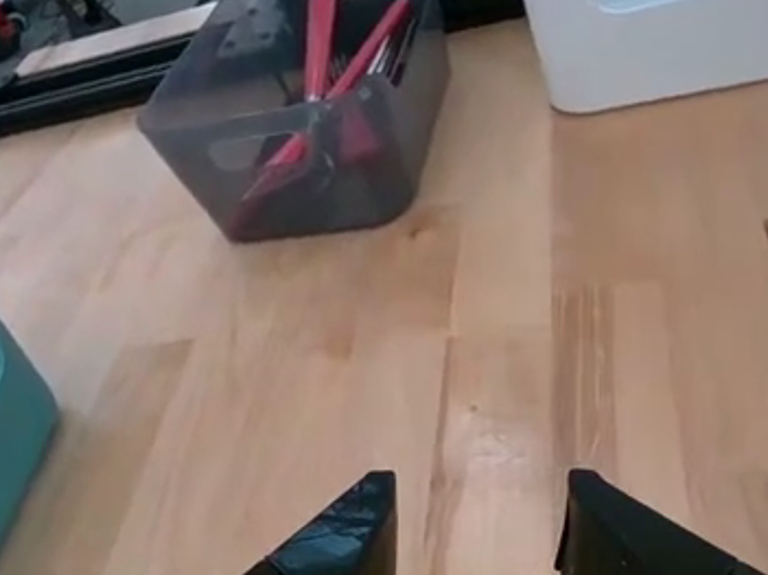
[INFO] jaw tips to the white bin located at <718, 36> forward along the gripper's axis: 12.1 inches
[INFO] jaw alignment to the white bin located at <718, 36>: 5.9 inches to the right, 4.1 inches up
